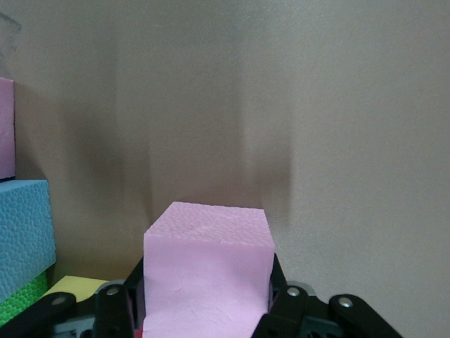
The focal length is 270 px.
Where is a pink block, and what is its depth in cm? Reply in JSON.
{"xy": [208, 253], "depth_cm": 12.2}
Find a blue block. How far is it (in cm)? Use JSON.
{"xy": [27, 236], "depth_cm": 16.5}
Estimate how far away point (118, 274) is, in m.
0.191
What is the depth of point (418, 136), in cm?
17.0
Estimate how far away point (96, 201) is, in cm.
18.3
